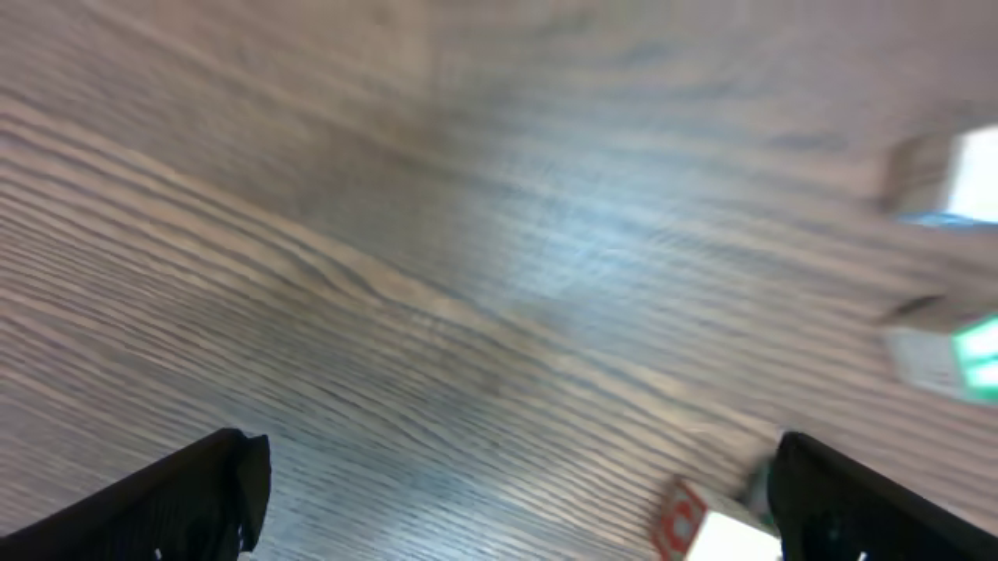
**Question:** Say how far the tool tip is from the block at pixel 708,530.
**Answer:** 13.0 centimetres from the fingertips.

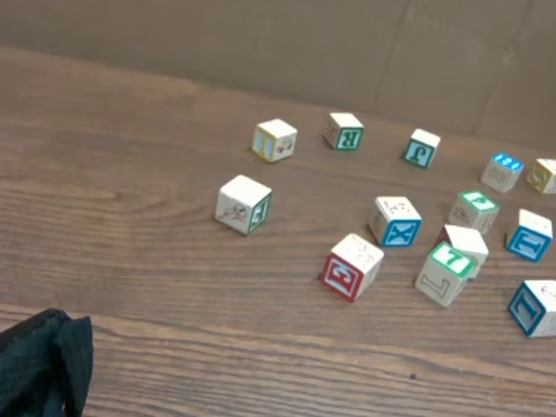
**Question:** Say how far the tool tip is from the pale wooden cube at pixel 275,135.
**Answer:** 37.0 centimetres from the fingertips.

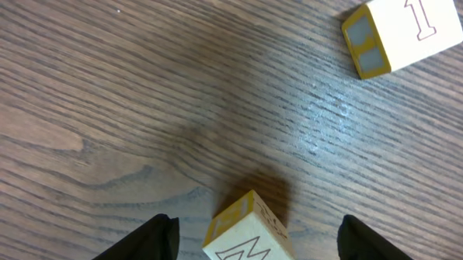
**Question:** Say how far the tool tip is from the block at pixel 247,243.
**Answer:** 1.7 centimetres from the fingertips.

